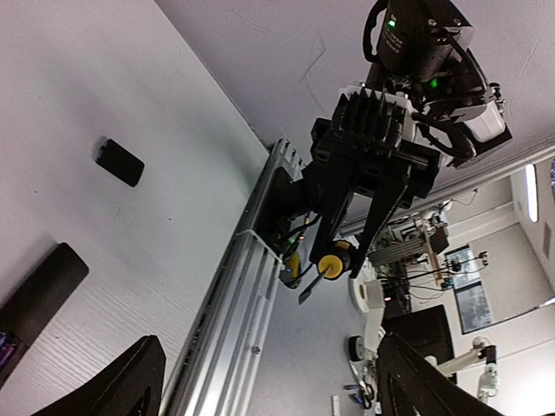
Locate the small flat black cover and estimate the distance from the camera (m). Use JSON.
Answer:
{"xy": [120, 162], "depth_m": 0.313}

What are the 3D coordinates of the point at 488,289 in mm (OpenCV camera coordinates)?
(3938, 1563, 4153)

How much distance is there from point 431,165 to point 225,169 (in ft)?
1.18

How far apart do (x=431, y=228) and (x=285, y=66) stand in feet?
9.89

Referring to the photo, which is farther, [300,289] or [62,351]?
[300,289]

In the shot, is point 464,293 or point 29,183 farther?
point 464,293

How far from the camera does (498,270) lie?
424.1 cm

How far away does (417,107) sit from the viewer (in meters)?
0.23

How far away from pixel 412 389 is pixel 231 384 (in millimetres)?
315

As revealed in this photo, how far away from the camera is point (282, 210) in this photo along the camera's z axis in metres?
0.54

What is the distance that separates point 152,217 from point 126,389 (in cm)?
28.9

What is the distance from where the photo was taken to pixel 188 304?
1.081 feet

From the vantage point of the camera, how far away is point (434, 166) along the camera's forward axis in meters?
0.19

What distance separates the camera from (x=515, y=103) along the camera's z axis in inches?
19.03

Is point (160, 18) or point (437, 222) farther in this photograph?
point (437, 222)

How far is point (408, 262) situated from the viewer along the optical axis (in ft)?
10.06

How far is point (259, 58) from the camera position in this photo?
566 millimetres

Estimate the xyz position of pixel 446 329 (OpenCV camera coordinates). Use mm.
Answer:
(998, 717, 1362)
